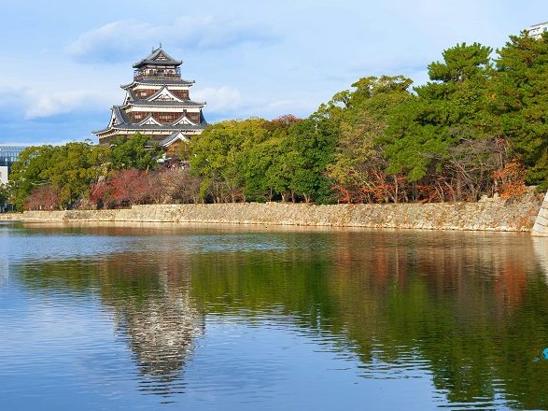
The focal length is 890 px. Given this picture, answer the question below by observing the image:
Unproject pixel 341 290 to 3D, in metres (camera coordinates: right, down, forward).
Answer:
(1.52, 1.91, 20.17)

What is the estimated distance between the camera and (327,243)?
3863 cm

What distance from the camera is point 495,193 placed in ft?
154

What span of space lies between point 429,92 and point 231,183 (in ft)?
86.3

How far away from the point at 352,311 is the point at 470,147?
103 feet

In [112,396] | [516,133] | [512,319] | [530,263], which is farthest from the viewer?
[516,133]

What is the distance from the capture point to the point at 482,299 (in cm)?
1798

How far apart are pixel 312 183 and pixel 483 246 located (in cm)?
2846

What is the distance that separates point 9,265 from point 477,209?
26479mm

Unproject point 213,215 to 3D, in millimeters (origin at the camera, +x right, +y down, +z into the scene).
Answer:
(-5088, 822, 75067)

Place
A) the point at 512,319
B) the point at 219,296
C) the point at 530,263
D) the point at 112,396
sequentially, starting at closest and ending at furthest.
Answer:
the point at 112,396 < the point at 512,319 < the point at 219,296 < the point at 530,263

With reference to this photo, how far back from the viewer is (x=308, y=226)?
200 feet

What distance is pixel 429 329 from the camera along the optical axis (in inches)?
575

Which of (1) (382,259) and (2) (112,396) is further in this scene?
(1) (382,259)

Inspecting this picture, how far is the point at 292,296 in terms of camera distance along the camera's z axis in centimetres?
1925

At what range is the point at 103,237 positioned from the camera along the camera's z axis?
48615 millimetres

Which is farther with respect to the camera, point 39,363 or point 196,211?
point 196,211

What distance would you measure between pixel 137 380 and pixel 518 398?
4.67 m

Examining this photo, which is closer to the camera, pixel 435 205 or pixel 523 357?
pixel 523 357

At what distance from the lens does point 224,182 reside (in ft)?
246

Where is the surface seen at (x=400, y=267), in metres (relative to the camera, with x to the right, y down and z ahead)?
(3.60, 1.77, 25.51)

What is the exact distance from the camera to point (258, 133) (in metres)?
73.6

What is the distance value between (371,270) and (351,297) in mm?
6177
